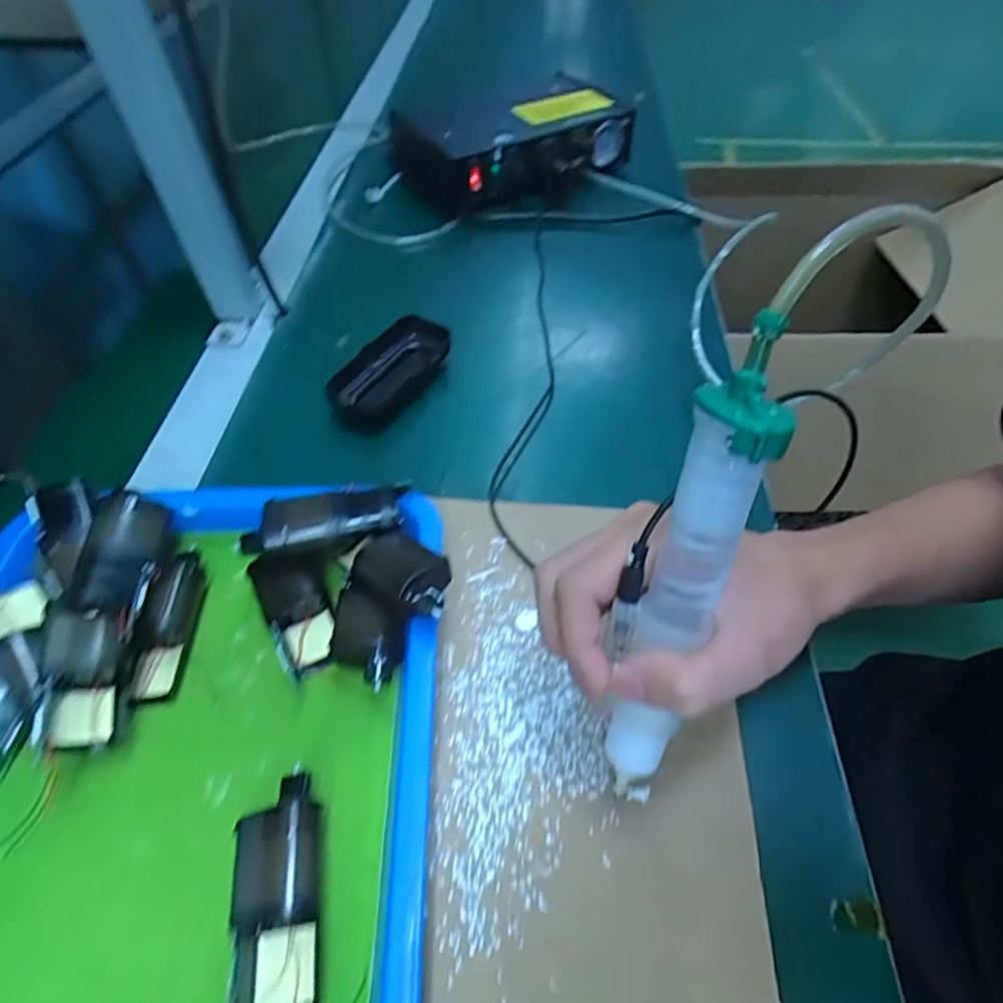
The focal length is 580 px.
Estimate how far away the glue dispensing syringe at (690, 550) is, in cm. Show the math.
Edges: (776, 310), (634, 785)
Actual size ≈ 18.2 cm
Apparent size = √((776 − 634)² + (785 − 310)²) = 496 px
Distance = focal length × actual size ÷ apparent size = 580 × 18.2 ÷ 496 = 21.3 cm
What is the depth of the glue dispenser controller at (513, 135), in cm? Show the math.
Edges: (396, 165), (637, 114)
Actual size ≈ 26.9 cm
Apparent size = √((637 − 396)² + (165 − 114)²) = 246 px
Distance = focal length × actual size ÷ apparent size = 580 × 26.9 ÷ 246 = 63.4 cm
